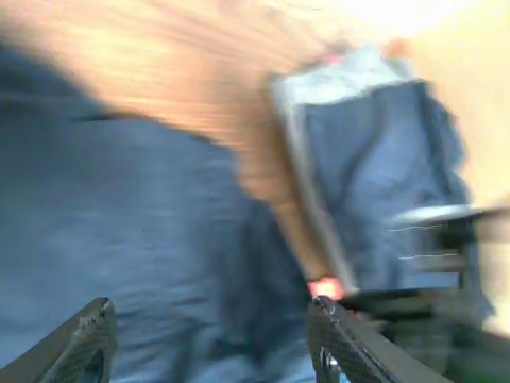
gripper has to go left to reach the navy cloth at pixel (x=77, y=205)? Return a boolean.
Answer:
true
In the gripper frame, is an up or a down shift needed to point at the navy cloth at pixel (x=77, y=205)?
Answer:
down
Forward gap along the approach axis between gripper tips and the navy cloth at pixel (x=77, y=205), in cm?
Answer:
around 15.9 centimeters
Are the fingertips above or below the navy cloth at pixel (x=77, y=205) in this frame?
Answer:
below
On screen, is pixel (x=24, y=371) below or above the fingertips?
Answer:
below
